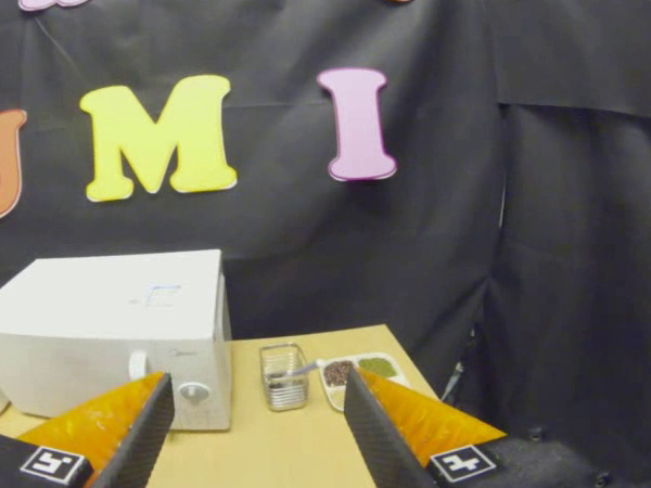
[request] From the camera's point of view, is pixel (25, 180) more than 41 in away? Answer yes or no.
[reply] No.
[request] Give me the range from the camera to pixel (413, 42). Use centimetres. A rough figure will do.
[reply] 73 cm.
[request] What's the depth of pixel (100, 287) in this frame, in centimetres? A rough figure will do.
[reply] 49 cm.
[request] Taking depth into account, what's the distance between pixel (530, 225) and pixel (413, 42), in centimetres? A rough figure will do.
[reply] 62 cm.
